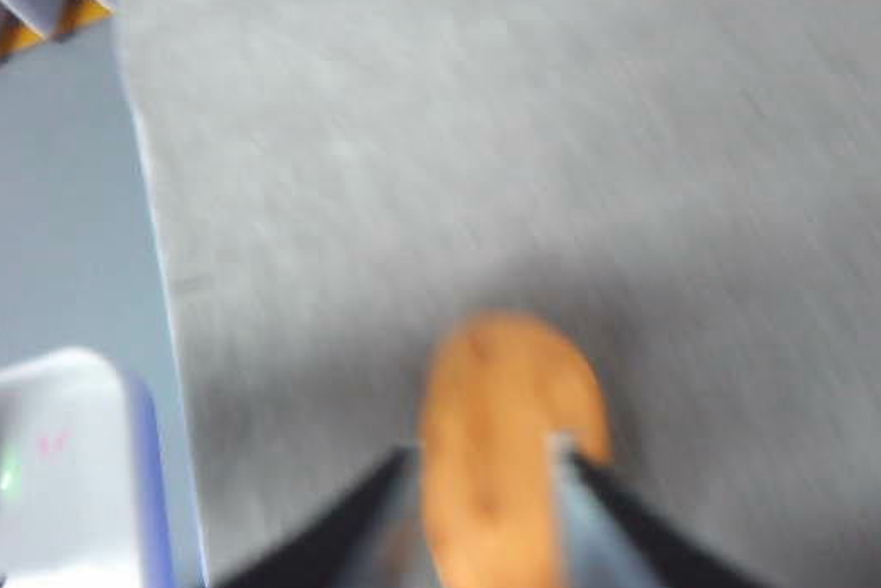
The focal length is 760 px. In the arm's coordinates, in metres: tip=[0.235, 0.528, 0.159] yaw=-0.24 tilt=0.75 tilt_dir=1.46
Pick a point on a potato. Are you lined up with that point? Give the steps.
Potato: pixel (507, 462)
Where the gripper would land if lowered straight down: (527, 519)
Error right in the picture ≈ -0.006 m
Error up in the picture ≈ 0.016 m
Picture right, in the arm's axes = (cos(yaw), sin(yaw)) = (cos(-0.24), sin(-0.24)) = (0.971, -0.238)
Picture up, in the arm's axes = (-sin(yaw), cos(yaw)) = (0.238, 0.971)
Move = error right × picture right + error up × picture up = -0.006 × (0.971, -0.238) + 0.016 × (0.238, 0.971) = (-0.002, 0.017) m
New position = tip + move = (0.235, 0.528) + (-0.002, 0.017) = (0.233, 0.545) m
Length of the move = √((-0.002)² + 0.017²) = 0.017 m
Lined up (within 0.02 m)? 0.017 < 0.02, so yes
